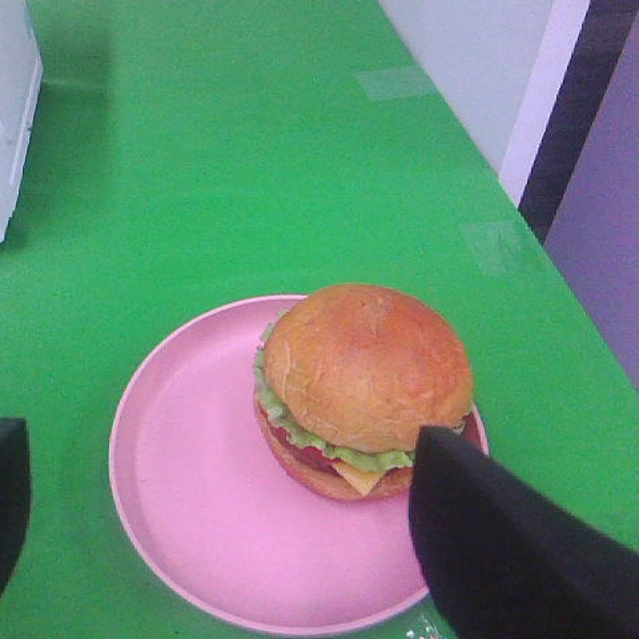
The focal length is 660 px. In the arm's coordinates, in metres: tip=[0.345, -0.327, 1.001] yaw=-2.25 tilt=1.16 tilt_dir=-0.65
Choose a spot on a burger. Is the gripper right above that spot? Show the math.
Burger: at (365, 386)
Going straight down, the gripper lands: below the image
Offset right in the image ≈ 0.061 m
Offset up in the image ≈ 0.125 m
Image right, in the arm's axes = (cos(yaw), sin(yaw)) = (cos(-2.25), sin(-2.25)) = (-0.628, -0.778)
Image up, in the arm's axes = (-sin(yaw), cos(yaw)) = (0.778, -0.628)
Move = offset right * image right + offset up * image up = 0.061 * (-0.628, -0.778) + 0.125 * (0.778, -0.628) = (0.059, -0.126) m
New position = tip + move = (0.345, -0.327) + (0.059, -0.126) = (0.404, -0.453) m
Length of the move = sqrt(0.059^2 + (-0.126)^2) = 0.139 m
Lined up (within 0.02 m)? 0.139 >= 0.02, so no
